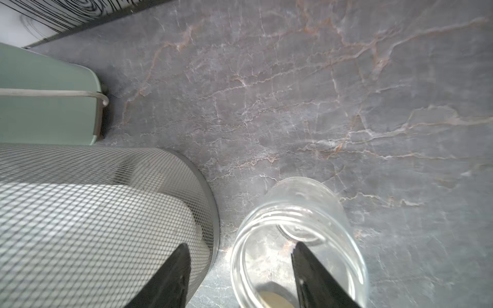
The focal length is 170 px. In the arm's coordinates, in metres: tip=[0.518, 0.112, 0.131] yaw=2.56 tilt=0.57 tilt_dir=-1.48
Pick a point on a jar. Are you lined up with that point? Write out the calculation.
Jar: pixel (264, 284)
Spot straight below the gripper: (279, 196)
Error right in the picture ~ -0.020 m
Error up in the picture ~ -0.109 m
Picture right, in the arm's axes = (cos(yaw), sin(yaw)) = (cos(2.56), sin(2.56)) = (-0.836, 0.549)
Picture up, in the arm's axes = (-sin(yaw), cos(yaw)) = (-0.549, -0.836)
Move = error right * picture right + error up * picture up = -0.020 * (-0.836, 0.549) + (-0.109) * (-0.549, -0.836) = (0.077, 0.080) m
New position = tip + move = (0.518, 0.112) + (0.077, 0.080) = (0.595, 0.192) m
Distance to move = sqrt(0.077**2 + 0.080**2) = 0.111 m
Lined up (within 0.02 m)? 0.111 >= 0.02, so no
